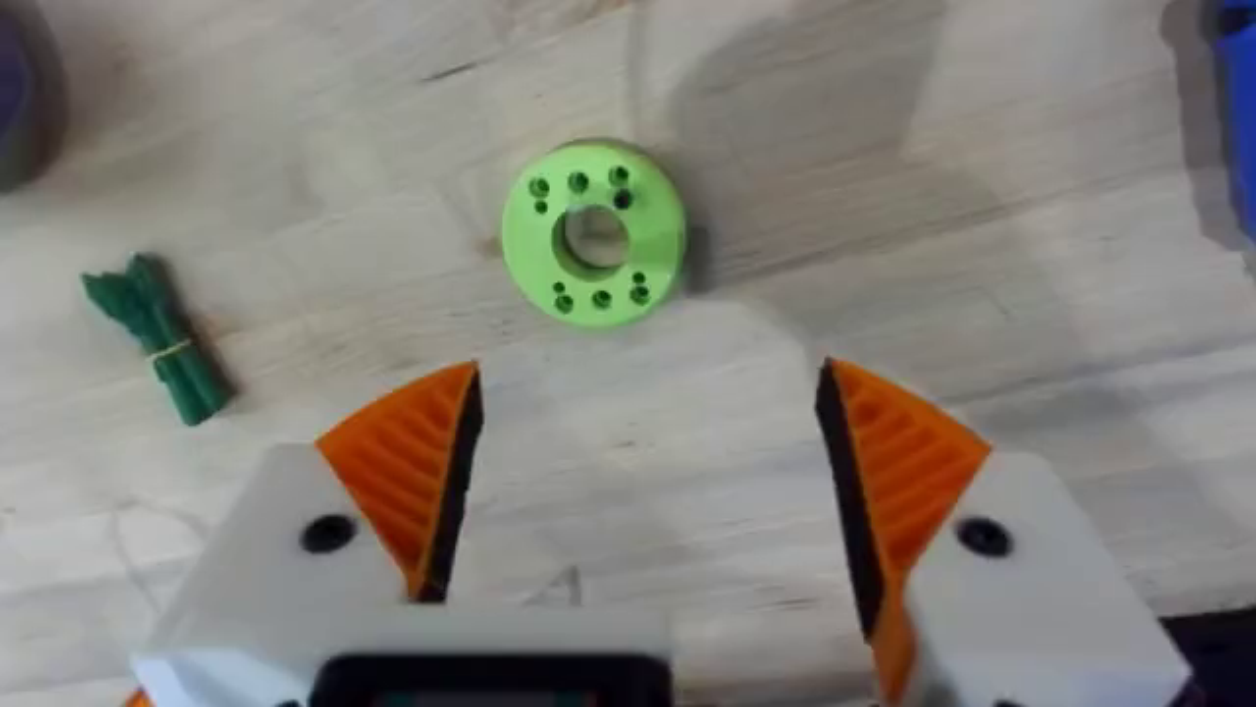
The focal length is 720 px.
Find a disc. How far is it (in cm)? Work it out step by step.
Location: (540, 246)
Endpoints: (593, 144), (593, 326)
Size in pixels = 326 - 144 = 182 px
Real size ~ 8.7 cm
Depth = focal length * real size / size in pixels = 720 * 8.7 / 182 = 34.4 cm
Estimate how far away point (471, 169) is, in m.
0.36
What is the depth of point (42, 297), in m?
0.43
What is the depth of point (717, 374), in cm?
37.7
